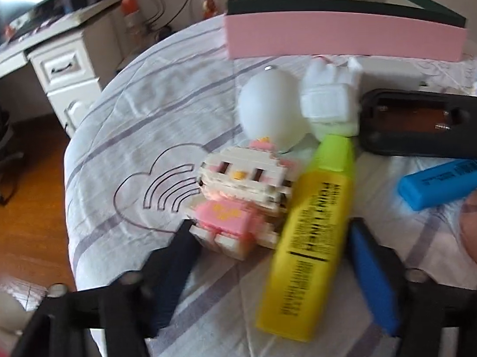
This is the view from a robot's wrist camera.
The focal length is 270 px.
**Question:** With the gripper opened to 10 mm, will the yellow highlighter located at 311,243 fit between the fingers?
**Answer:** no

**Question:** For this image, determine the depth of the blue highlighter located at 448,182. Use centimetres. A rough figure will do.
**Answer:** 12 cm

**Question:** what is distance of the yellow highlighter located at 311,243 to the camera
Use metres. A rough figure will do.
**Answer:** 0.10 m

